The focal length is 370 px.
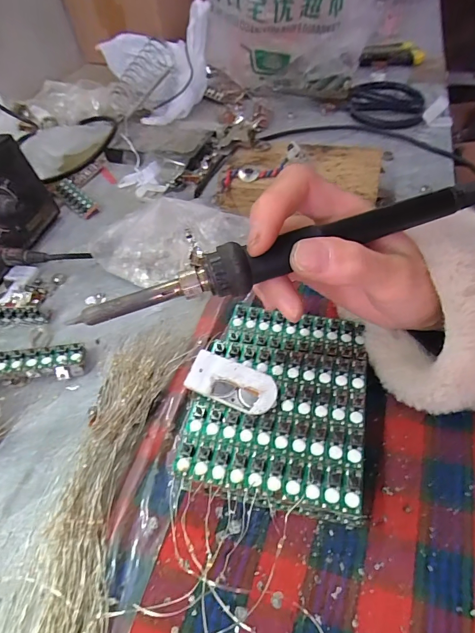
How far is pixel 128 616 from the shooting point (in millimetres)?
171

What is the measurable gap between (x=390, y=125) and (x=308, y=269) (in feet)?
1.39

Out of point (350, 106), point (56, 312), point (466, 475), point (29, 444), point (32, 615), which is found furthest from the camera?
point (350, 106)

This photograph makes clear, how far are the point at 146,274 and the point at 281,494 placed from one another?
8.55 inches

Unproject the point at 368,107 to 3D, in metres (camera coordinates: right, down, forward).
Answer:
(0.174, -0.274, 0.505)

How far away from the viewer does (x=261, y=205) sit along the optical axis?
0.517 ft

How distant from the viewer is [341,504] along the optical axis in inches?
6.74

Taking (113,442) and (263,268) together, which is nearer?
(263,268)

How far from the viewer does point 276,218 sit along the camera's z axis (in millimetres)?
157

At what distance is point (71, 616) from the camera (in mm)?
168

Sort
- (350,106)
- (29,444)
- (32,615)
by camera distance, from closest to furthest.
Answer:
(32,615), (29,444), (350,106)

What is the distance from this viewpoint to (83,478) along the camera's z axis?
0.20 metres

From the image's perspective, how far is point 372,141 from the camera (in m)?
0.47

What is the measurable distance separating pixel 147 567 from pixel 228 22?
56.3cm

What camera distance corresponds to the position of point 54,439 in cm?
24.0

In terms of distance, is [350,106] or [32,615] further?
[350,106]

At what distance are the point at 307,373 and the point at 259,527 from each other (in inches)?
3.50

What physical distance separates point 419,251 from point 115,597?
224 millimetres

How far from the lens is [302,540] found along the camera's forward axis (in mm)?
188

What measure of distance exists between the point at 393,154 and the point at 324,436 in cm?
37.7

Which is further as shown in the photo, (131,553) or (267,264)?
(131,553)

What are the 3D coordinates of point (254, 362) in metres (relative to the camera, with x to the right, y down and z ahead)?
(0.011, 0.029, 0.227)

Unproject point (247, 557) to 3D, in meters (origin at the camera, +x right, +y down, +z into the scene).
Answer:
(0.005, 0.125, 0.185)
